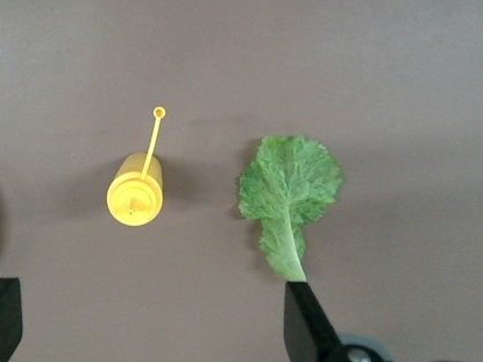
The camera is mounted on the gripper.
the yellow squeeze bottle horizontal side vs hand = left
forward TCP travel left to the yellow squeeze bottle = 21 cm
fingertip plane to the green lettuce leaf = 35 cm
L/R of the green lettuce leaf w.r.t. gripper = right
